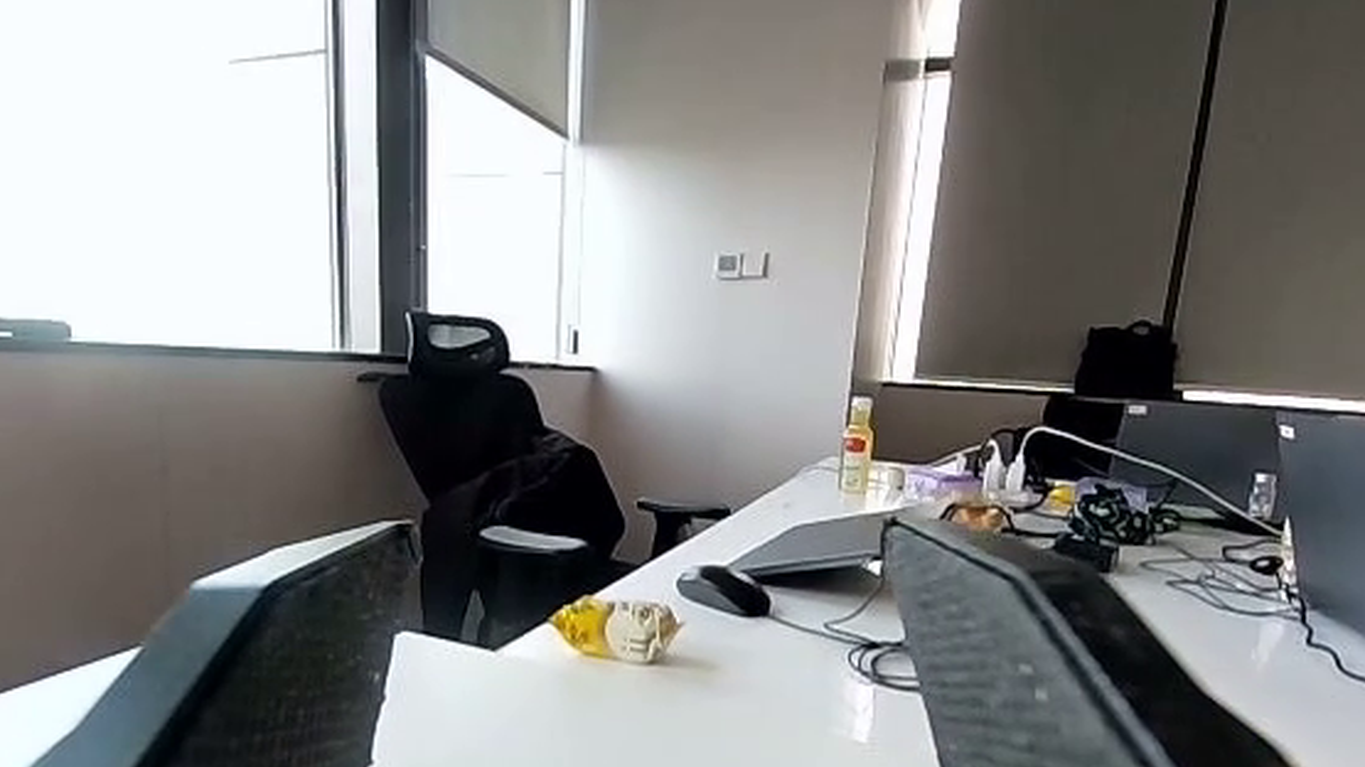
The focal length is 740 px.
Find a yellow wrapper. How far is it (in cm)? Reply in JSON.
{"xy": [633, 633], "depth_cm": 58.6}
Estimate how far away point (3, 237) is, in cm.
112.0
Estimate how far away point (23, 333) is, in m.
1.046
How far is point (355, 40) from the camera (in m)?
1.699
